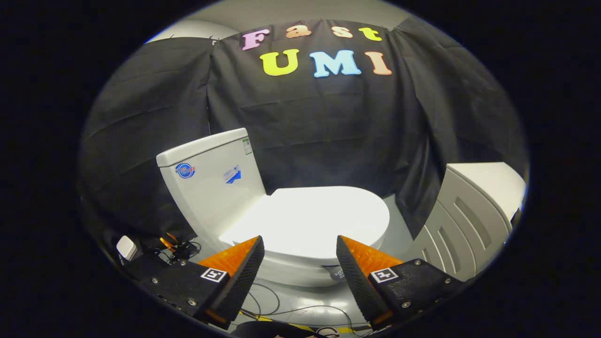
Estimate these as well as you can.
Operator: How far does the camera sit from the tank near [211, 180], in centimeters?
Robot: about 36.1 centimeters
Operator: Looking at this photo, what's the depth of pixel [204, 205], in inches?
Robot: about 13.1 inches
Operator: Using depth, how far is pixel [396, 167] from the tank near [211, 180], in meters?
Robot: about 1.232 meters
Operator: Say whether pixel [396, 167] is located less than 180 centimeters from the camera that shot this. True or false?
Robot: true
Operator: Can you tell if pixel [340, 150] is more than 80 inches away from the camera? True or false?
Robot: false
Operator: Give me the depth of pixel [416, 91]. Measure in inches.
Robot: about 28.9 inches
